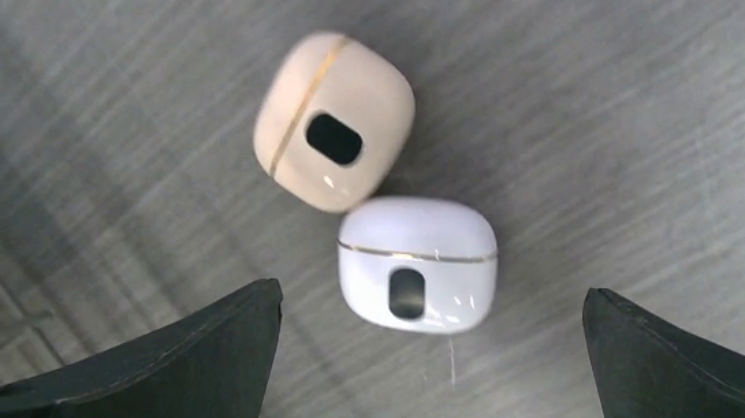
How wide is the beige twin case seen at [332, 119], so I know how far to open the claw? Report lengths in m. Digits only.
0.044
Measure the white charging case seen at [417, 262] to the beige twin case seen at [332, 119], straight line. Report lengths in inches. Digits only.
2.0
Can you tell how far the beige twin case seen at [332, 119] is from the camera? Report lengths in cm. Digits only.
16.3
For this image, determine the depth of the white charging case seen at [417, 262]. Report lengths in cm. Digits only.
16.9
